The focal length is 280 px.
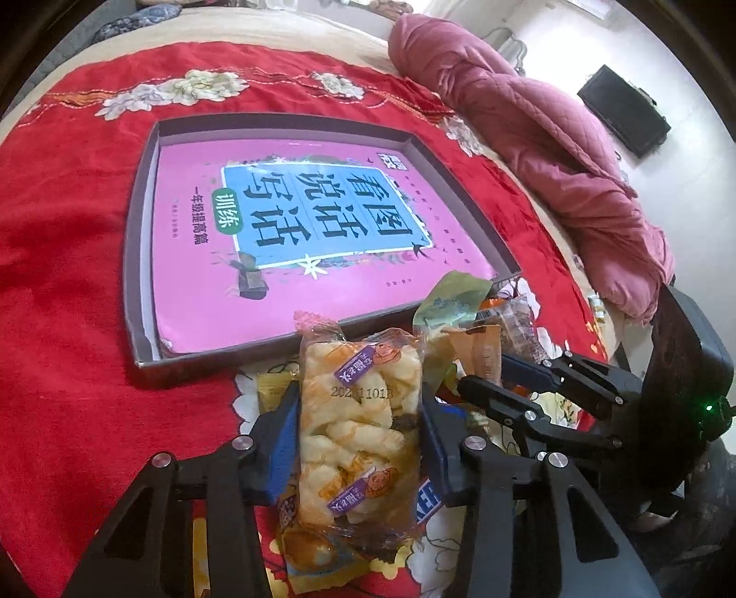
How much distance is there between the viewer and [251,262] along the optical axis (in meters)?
0.17

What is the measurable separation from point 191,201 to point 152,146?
2.87 inches

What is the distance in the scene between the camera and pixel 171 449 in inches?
3.84

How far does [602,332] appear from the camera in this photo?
366 millimetres

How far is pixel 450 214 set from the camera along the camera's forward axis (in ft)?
0.94

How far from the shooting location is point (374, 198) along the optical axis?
24.8 cm

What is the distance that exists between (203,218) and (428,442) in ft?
0.62

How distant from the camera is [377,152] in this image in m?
0.30

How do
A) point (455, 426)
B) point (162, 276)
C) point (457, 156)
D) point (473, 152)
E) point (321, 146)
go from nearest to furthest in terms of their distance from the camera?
1. point (455, 426)
2. point (162, 276)
3. point (321, 146)
4. point (457, 156)
5. point (473, 152)

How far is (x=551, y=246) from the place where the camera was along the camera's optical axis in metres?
0.42

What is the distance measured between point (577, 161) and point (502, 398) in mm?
679

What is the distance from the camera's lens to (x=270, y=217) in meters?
0.19

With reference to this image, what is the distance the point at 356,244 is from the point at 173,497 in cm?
19.3

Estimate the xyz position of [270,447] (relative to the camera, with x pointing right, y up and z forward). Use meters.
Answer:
(-0.028, -0.040, 0.076)

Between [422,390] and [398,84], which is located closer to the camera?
[422,390]

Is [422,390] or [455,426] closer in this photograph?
[455,426]

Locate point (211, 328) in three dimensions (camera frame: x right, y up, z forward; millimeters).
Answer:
(-81, -7, 137)
